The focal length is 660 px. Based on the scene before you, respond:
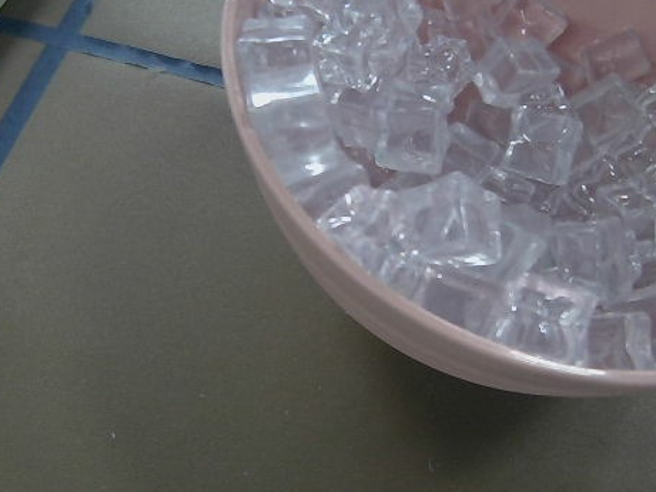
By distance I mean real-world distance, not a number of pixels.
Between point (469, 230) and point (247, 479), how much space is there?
11.3cm

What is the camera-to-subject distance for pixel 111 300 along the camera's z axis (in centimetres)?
24.8

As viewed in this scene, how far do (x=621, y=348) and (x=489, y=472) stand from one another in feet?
0.26

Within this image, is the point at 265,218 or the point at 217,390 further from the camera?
the point at 265,218

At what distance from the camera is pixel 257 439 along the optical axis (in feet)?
0.75

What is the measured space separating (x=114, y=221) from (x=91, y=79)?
0.07m

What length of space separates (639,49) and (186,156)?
189 mm

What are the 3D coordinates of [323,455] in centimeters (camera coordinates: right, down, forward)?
(-0.2, 7.2, 22.9)

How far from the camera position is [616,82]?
0.25 metres

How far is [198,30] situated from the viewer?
1.024 ft

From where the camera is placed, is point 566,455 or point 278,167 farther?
point 566,455

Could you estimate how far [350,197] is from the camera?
0.18 m

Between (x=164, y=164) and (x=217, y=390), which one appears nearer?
(x=217, y=390)

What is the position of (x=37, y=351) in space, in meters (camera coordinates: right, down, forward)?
(-0.100, 0.037, 0.237)

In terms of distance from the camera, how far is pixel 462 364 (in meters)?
0.17

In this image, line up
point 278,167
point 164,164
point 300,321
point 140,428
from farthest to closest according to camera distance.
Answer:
point 164,164, point 300,321, point 140,428, point 278,167

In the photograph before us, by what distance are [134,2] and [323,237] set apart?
211 mm

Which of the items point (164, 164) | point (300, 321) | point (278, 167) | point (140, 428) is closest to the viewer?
point (278, 167)

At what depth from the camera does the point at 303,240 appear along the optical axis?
17.3cm

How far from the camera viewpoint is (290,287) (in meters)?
0.26

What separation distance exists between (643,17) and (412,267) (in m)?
0.17

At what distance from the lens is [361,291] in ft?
0.53

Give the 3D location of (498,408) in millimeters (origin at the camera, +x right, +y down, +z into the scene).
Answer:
(63, 60, 242)
